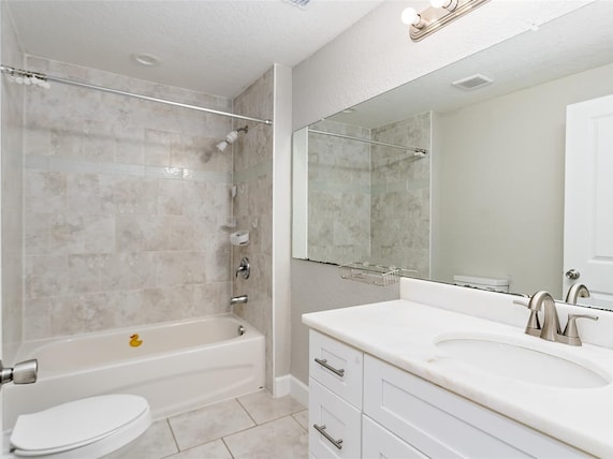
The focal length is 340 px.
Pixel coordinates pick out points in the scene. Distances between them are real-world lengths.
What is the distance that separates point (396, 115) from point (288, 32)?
89 centimetres

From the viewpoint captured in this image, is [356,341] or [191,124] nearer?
[356,341]

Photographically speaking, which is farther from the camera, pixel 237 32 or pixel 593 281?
pixel 237 32

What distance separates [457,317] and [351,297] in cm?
78

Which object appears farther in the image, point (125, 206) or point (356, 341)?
point (125, 206)

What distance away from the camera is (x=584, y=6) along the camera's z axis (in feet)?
3.41

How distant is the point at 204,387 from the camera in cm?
237

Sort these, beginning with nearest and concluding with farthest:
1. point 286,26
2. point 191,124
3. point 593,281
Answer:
point 593,281, point 286,26, point 191,124

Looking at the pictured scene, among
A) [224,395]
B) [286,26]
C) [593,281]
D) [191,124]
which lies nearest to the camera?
[593,281]

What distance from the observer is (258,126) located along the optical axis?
2.72m

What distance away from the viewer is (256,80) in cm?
276

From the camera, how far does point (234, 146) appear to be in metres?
3.16

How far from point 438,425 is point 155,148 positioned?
9.23ft

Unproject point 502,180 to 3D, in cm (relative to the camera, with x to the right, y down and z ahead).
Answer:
(74, -18, 128)

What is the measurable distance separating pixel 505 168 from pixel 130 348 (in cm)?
279

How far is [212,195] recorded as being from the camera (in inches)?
122

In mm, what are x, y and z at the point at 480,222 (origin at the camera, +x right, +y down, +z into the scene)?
(700, -28, 1361)

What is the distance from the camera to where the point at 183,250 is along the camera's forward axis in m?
2.99

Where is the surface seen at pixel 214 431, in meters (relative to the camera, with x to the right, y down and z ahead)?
(-0.55, 1.21, 2.07)

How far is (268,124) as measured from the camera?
255 centimetres

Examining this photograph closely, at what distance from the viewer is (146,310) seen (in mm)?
2836

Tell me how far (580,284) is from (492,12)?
102 cm

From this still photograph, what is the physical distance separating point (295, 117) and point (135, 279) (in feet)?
5.88
